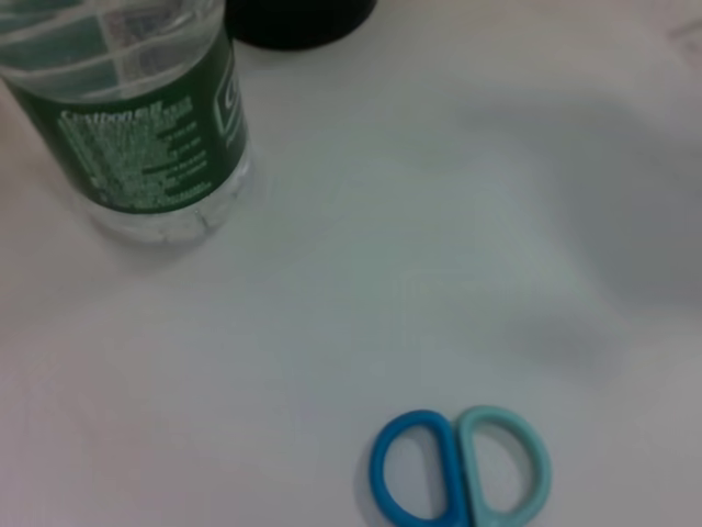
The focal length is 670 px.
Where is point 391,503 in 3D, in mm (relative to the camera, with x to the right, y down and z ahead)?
(14, 68, 193)

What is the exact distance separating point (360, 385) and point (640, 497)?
89mm

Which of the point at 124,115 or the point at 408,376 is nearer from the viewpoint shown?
the point at 124,115

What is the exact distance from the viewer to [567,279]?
0.757ft

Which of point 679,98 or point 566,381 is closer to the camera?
point 566,381

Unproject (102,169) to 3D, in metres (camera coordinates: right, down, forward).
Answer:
(-0.065, -0.026, 0.182)

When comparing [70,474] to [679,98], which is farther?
[679,98]

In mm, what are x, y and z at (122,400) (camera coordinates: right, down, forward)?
(-68, 41, 208)

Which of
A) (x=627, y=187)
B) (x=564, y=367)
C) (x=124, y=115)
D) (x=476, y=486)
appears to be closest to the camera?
(x=124, y=115)

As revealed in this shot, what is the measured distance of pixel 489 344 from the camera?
0.721 feet

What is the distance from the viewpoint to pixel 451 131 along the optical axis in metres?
0.255

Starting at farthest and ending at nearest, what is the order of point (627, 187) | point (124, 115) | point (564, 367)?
point (627, 187) → point (564, 367) → point (124, 115)

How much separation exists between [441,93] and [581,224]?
74 millimetres

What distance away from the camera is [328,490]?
19.9 centimetres

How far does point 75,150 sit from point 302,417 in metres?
0.101

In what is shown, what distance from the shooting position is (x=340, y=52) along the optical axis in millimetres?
270

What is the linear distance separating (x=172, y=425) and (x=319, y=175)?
3.98 inches

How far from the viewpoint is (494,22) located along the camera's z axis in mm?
279

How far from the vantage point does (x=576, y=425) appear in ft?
0.689

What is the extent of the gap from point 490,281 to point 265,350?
8.0 centimetres

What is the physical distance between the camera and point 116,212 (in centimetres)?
20.4

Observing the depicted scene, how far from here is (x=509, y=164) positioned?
0.250 metres

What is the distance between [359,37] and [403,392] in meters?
0.147
